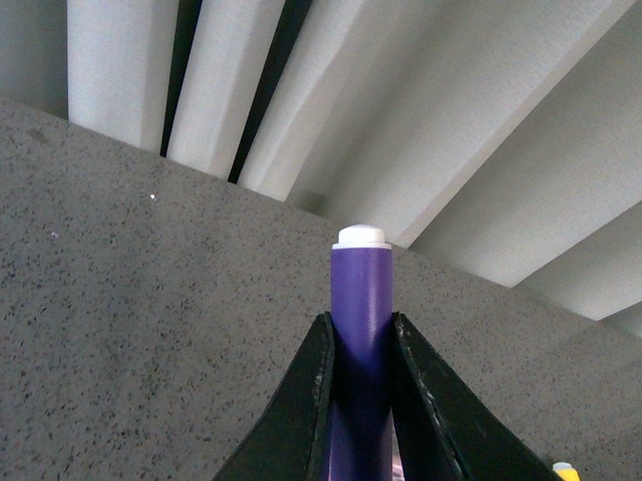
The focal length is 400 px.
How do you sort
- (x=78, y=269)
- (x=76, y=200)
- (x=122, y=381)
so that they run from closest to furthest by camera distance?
(x=122, y=381) < (x=78, y=269) < (x=76, y=200)

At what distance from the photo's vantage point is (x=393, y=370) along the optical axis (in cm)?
8.4

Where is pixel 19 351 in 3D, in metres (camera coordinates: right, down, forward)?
(-0.142, 0.050, 0.187)

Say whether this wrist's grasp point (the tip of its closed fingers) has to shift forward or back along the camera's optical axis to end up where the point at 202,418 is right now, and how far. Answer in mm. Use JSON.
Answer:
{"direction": "forward", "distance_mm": 100}

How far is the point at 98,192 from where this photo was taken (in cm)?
26.6

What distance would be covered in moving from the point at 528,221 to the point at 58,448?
374 mm

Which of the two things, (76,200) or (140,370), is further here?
(76,200)

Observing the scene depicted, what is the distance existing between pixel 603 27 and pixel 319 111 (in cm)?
17.4

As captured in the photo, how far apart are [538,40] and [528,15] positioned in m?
0.016

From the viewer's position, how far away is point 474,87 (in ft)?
0.907

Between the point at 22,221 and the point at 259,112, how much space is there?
0.176m

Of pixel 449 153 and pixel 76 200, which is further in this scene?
pixel 449 153

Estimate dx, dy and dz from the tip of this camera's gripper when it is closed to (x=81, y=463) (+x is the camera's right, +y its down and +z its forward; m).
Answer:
(-0.111, 0.072, 0.068)

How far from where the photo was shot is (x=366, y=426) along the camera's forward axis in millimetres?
85

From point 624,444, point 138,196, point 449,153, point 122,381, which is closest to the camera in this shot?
point 122,381

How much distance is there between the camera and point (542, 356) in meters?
0.370

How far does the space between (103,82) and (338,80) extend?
6.38 inches

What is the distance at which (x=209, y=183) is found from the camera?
317 mm

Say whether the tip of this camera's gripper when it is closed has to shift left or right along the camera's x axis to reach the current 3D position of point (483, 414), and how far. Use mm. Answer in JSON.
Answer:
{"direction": "right", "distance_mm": 19}

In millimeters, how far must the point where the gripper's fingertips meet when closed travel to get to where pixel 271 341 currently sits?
157

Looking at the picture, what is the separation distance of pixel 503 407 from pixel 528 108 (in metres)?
0.219

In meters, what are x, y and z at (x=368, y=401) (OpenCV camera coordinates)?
(0.010, 0.033, 0.085)

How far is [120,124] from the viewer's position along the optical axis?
0.297 metres

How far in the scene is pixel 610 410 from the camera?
0.363 meters

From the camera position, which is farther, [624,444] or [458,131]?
[624,444]

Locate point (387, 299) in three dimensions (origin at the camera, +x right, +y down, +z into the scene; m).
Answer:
(0.015, 0.012, 0.091)

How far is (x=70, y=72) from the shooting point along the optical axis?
11.14 inches
